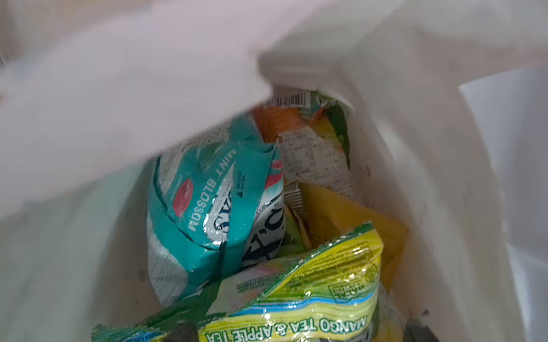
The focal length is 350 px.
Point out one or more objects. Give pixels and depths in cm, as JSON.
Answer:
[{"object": "crumpled green-and-yellow snack packet", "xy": [293, 334], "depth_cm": 14.8}, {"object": "teal packet", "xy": [207, 203], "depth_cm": 16.0}]

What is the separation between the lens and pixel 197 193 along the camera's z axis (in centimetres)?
16.1

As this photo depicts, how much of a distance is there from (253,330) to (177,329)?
65 mm

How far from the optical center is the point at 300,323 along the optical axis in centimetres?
14.6

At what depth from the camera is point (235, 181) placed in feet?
0.508

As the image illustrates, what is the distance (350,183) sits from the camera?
237 mm

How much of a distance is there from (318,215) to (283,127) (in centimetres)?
6.2

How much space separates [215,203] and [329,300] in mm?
62

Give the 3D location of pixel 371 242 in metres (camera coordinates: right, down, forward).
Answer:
(0.038, 0.025, 0.132)

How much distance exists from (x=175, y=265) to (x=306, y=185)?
0.090 meters

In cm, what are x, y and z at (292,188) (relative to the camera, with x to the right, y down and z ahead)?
(1.2, 1.0, 22.1)

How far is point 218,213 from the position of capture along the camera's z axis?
0.159 metres

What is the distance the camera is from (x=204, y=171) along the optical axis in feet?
0.525

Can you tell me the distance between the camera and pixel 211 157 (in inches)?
6.28

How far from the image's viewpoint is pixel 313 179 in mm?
228
